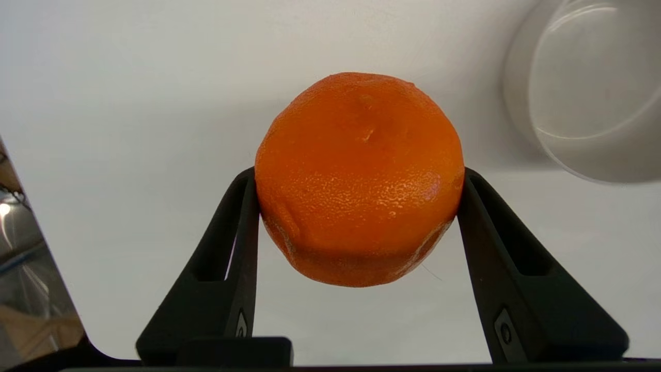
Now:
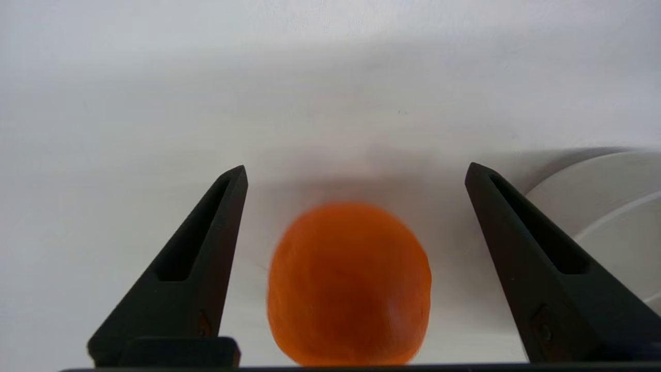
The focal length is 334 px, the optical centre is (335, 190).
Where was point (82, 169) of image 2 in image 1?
[147, 35]
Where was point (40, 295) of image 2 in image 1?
[103, 167]
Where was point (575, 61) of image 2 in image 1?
out of view
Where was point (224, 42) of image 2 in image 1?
out of view
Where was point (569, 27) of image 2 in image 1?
out of view
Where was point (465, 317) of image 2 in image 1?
[476, 161]
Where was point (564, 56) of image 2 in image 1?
out of view
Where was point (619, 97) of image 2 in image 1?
out of view
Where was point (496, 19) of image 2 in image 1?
out of view
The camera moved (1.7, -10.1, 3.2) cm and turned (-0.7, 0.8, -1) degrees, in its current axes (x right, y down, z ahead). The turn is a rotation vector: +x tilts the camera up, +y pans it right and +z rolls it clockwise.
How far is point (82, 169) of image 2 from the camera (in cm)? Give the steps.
Match in image 1: (147, 35)
Lens distortion: small
Corrected for the turn = (147, 35) rotated by (0.7, -0.8, 1) degrees = (142, 25)
Shift in y = 25 - 169 = -144 px
Pixels from centre = 25 - 190 = -165 px
Depth = (focal length × move down - pixels from centre × move ahead) / shift = (334 × (-10.1) - (-165) × 3.2) / (-144) = (-3373.4 - (-528)) / (-144) = -2845.4 / (-144) = 19.8 cm
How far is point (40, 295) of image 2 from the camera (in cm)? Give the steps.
Match in image 1: (103, 167)
Lens distortion: small
Corrected for the turn = (103, 167) rotated by (0.7, -0.8, 1) degrees = (96, 159)
Shift in y = 159 - 295 = -136 px
Pixels from centre = 159 - 190 = -31 px
Depth = (focal length × move down - pixels from centre × move ahead) / shift = (334 × (-10.1) - (-31) × 3.2) / (-136) = (-3373.4 - (-99.2)) / (-136) = -3274.2 / (-136) = 24.1 cm
